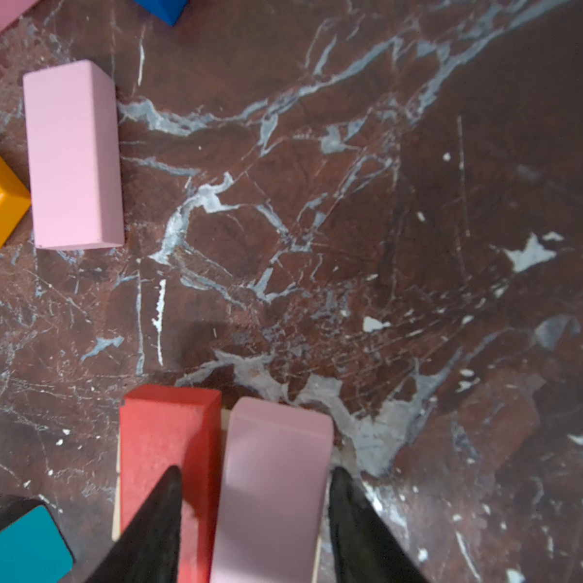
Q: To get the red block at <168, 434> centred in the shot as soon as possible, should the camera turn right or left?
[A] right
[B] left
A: B
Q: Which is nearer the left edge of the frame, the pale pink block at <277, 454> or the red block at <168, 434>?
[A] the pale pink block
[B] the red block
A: B
